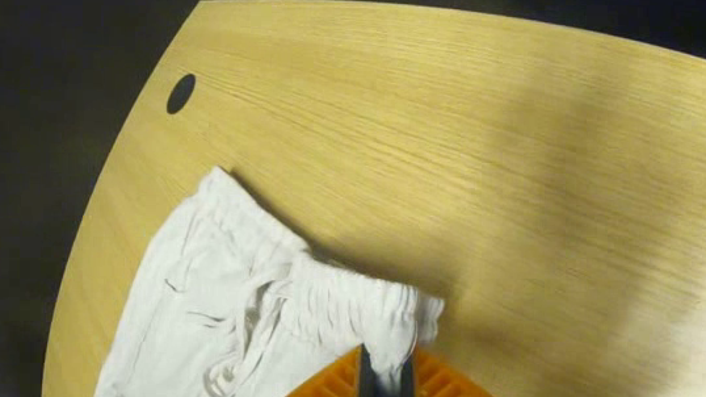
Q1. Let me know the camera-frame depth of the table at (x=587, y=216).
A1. The table at (x=587, y=216) sits about 17.0 cm away.

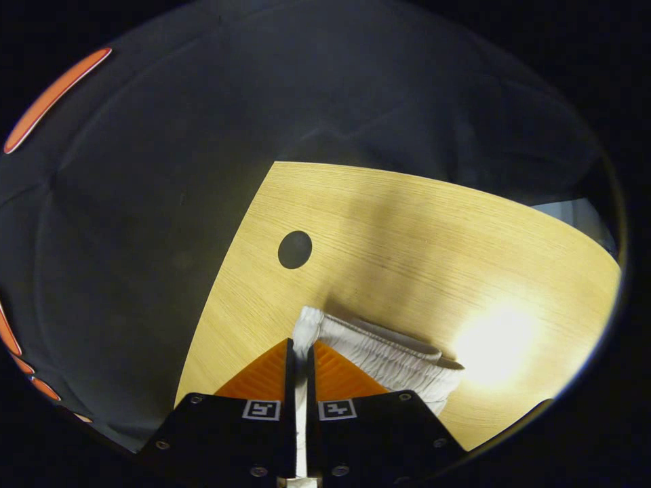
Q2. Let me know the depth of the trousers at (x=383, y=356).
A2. The trousers at (x=383, y=356) sits about 14.2 cm away.

